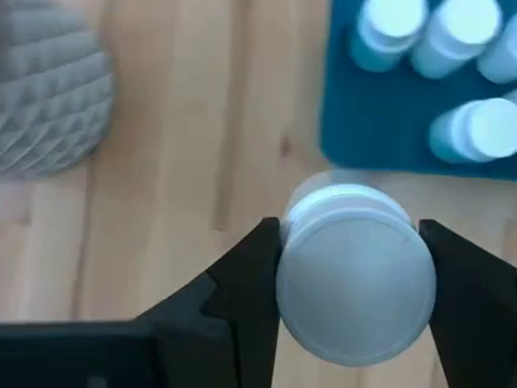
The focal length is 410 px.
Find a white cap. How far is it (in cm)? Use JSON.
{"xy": [394, 8], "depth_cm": 24.3}
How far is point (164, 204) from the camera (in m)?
0.306
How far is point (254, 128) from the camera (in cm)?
31.0
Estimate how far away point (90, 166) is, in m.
0.305
